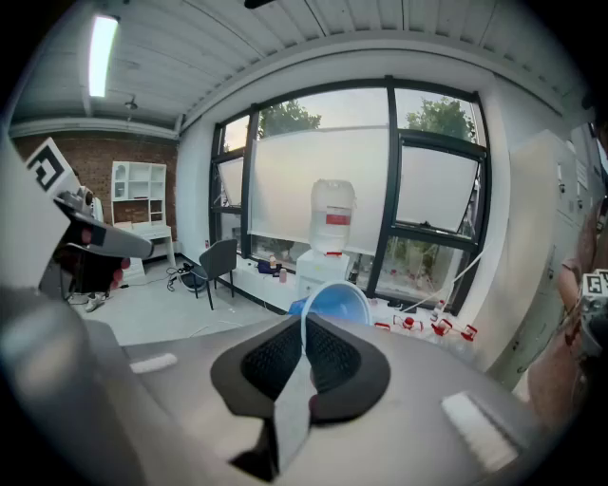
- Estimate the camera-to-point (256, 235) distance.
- 1.93 meters
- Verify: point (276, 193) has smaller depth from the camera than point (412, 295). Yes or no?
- No
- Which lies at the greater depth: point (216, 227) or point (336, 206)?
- Point (216, 227)
